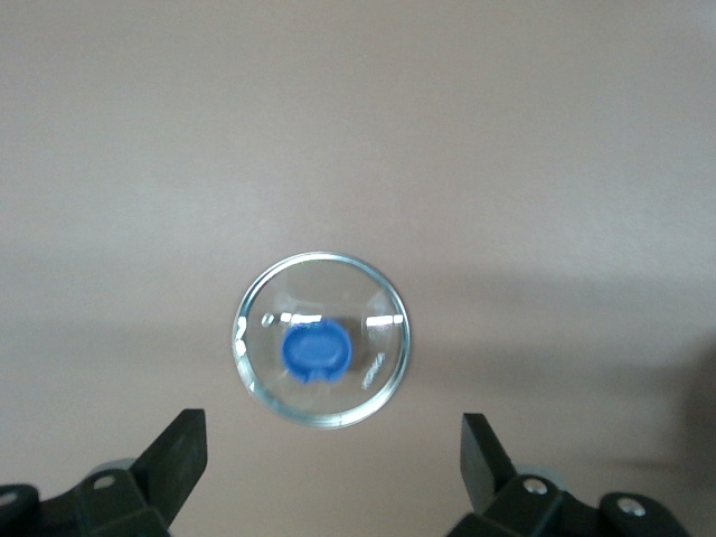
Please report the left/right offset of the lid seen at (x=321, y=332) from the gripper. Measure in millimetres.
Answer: left by 24 millimeters
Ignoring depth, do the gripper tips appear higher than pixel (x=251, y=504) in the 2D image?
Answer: yes
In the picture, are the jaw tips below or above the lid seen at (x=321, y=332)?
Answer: below
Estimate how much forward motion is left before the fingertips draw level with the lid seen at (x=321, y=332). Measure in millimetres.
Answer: 207 millimeters
